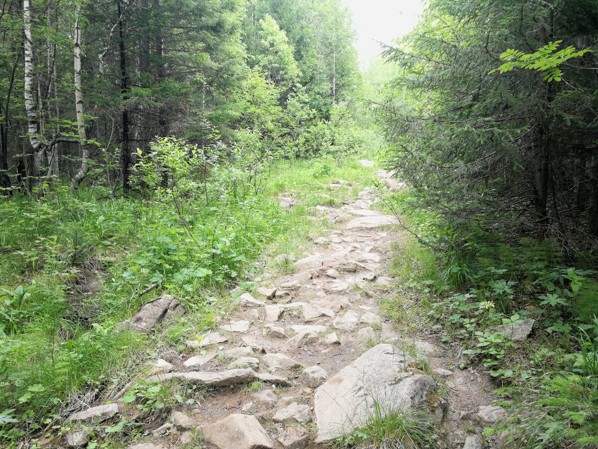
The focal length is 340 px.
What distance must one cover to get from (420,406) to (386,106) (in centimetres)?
354

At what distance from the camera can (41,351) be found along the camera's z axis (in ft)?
10.4

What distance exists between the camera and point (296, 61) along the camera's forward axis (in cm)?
2481

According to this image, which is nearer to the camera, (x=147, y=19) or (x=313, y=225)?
(x=313, y=225)

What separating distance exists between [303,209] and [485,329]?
5750 mm

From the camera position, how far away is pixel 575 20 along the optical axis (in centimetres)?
330

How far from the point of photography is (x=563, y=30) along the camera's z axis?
3.54 m

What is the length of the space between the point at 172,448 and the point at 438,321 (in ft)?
9.24

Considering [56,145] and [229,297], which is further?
[56,145]

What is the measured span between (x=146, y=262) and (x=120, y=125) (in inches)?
359

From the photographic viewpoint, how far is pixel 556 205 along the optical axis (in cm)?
425

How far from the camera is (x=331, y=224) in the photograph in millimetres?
7973

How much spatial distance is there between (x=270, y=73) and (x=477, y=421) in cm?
2070

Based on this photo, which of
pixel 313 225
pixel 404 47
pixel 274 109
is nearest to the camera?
pixel 404 47

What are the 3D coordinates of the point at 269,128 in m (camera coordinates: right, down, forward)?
(-1.07, -3.50, 12.50)

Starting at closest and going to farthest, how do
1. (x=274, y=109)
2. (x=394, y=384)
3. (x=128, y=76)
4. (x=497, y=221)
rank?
(x=394, y=384) → (x=497, y=221) → (x=128, y=76) → (x=274, y=109)

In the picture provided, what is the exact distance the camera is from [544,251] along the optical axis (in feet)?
11.8

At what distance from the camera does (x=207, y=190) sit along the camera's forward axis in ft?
25.6

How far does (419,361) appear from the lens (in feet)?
9.55

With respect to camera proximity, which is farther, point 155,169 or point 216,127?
point 216,127

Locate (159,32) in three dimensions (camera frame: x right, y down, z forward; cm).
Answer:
(-454, -624, 1109)

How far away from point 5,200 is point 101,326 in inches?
248

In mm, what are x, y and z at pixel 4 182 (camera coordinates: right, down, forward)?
(-9938, -1405, 11523)
